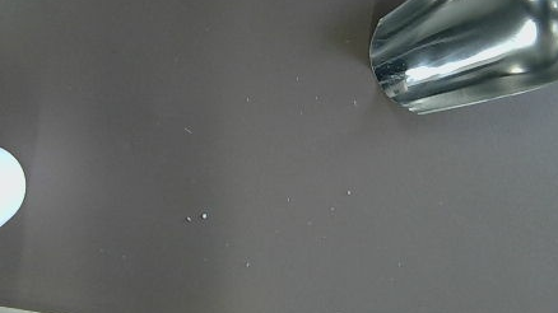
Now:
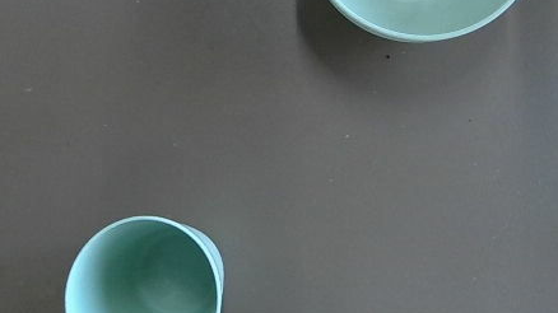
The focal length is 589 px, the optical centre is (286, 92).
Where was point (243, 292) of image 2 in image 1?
[2, 9]
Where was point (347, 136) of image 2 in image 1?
out of view
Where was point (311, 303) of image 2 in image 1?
[60, 28]
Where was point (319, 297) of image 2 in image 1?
[68, 24]
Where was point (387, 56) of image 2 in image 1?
out of view
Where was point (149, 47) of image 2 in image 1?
out of view
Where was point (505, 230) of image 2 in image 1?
out of view
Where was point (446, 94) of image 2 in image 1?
out of view
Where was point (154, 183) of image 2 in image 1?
out of view
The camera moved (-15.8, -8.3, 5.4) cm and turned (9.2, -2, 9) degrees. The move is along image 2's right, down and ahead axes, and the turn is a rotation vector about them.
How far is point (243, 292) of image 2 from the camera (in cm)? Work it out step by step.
Match in image 1: (2, 9)
Lens distortion: small
Without the rotation = (2, 9) rotated by (-9.2, 2, -9) degrees = (26, 147)
Disparity in x = 26 - 243 = -217 px
Pixels from centre = 26 - 286 = -260 px
Depth = (focal length * move right - pixels from centre * move ahead) / disparity = (589 * (-15.8) - (-260) * 5.4) / (-217) = (-9306.2 - (-1404)) / (-217) = -7902.2 / (-217) = 36.4 cm
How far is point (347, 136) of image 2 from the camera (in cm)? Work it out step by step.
Match in image 1: out of view, so can't triangulate
Depth by eye ~ 37.5 cm
